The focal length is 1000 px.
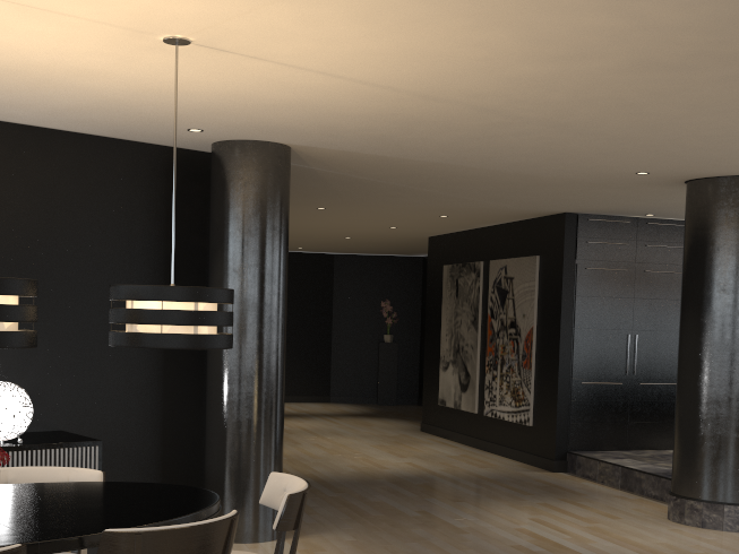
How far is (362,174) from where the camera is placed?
8.27 m

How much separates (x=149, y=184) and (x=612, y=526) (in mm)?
4353

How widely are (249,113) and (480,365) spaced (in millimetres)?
7019

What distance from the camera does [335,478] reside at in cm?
957

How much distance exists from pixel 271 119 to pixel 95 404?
7.47ft

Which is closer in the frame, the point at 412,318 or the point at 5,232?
the point at 5,232

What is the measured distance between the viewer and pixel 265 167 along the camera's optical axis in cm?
681

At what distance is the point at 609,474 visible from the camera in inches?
384

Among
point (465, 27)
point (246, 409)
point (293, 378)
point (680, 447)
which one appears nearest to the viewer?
point (465, 27)

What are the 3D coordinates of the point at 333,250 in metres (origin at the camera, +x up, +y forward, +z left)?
(0.45, 17.51, 0.63)

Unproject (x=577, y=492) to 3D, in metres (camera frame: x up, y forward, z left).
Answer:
(-2.02, 9.26, -1.95)

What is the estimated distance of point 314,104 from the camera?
5.64 m

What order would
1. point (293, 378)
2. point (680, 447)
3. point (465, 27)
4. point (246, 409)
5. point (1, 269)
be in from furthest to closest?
point (293, 378)
point (680, 447)
point (246, 409)
point (1, 269)
point (465, 27)

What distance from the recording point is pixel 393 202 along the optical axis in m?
10.2

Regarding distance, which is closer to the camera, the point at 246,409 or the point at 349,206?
the point at 246,409

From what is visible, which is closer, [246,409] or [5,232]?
[5,232]

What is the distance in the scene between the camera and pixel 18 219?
637 centimetres

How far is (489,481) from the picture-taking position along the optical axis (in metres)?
9.75

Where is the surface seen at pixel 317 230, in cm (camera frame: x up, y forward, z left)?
(62, 1355, 70)

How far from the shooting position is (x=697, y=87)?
5038mm

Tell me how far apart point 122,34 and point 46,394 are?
2972 mm

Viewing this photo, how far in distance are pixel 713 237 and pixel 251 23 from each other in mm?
4939

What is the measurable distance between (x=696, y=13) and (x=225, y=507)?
439 cm
